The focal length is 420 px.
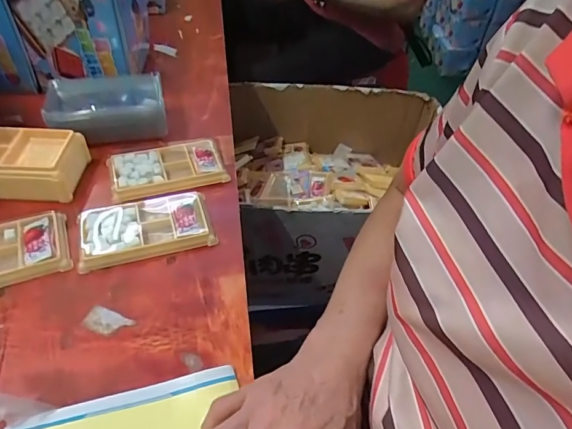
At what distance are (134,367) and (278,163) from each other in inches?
25.28

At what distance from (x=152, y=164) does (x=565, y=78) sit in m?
0.454

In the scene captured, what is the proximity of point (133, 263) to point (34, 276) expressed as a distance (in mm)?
91

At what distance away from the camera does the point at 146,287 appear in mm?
420

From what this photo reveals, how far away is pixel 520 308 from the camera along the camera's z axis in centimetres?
20.8

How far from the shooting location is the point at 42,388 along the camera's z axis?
347mm

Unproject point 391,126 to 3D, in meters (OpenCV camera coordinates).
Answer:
(0.247, -0.207, 0.986)

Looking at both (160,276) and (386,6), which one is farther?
(386,6)

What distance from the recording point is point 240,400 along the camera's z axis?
313 mm

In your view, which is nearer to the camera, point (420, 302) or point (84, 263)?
point (420, 302)

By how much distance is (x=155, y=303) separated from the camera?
406 mm

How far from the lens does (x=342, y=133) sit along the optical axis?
1005 millimetres

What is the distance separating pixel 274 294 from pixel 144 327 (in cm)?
49.1

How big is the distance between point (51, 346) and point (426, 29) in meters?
2.493

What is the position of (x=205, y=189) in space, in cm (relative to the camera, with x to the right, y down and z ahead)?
(-9.8, -3.0, 51.6)

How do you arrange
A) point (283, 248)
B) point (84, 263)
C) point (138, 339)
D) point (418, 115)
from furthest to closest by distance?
point (418, 115) > point (283, 248) > point (84, 263) > point (138, 339)

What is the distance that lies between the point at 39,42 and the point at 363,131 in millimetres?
669

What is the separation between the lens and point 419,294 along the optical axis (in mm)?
250

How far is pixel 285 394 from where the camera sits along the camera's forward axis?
0.976 feet

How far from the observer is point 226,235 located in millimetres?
469

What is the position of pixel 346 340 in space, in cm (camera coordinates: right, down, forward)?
(4.8, 10.1, 33.6)

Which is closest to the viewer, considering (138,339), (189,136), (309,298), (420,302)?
(420,302)

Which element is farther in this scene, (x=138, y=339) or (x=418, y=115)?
(x=418, y=115)
